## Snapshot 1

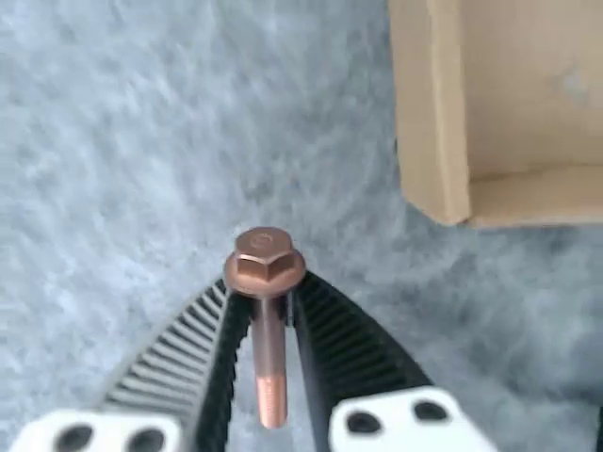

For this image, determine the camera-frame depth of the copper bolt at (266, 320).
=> 118mm
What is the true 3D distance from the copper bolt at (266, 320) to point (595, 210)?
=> 88mm
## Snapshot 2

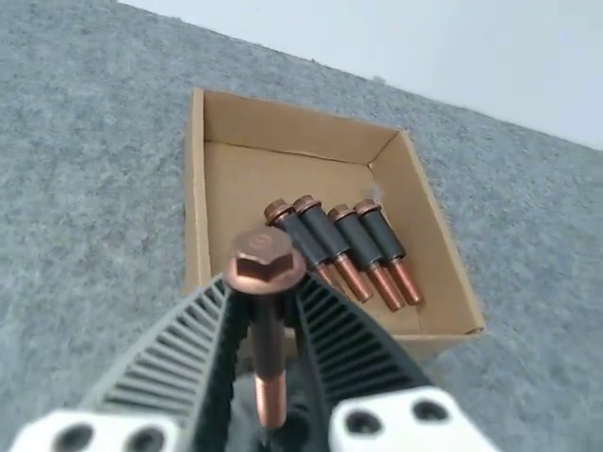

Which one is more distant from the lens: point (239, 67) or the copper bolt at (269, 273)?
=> point (239, 67)
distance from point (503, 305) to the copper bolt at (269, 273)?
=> 263mm
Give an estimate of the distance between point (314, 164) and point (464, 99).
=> 245mm
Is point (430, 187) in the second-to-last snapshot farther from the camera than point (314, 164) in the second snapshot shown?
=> no
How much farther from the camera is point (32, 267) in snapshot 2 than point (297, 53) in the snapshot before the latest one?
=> 71mm
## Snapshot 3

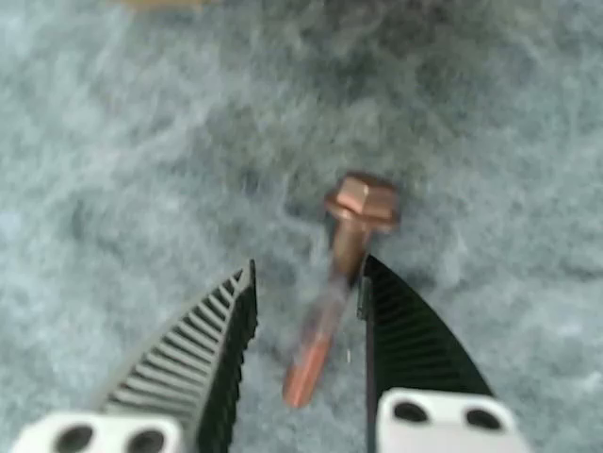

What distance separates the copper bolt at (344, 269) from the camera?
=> 122mm
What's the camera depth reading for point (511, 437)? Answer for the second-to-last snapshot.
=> 247mm
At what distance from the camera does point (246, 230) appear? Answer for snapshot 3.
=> 118mm
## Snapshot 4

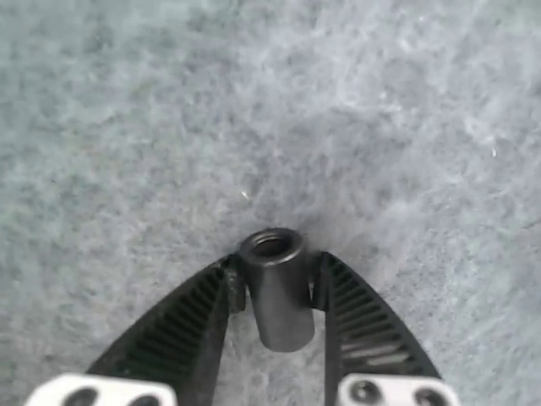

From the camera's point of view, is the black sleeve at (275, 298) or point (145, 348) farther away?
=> the black sleeve at (275, 298)
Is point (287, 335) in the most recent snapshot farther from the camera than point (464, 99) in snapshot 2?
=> no
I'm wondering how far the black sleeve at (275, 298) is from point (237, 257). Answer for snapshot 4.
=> 16mm
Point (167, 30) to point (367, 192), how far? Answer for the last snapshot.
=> 70mm
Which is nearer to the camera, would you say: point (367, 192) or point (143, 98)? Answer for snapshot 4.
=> point (143, 98)
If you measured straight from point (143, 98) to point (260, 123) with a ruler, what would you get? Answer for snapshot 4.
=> 30mm
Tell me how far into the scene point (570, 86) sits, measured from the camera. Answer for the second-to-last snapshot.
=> 117mm
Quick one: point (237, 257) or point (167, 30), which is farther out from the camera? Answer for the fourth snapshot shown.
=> point (237, 257)
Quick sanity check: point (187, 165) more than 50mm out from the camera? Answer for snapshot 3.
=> yes
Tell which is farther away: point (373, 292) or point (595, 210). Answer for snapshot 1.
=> point (373, 292)
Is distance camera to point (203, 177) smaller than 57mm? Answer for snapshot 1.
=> no
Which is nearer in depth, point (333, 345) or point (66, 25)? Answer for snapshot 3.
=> point (66, 25)
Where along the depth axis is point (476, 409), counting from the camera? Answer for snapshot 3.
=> 75mm
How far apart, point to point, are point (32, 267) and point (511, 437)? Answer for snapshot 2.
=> 274mm
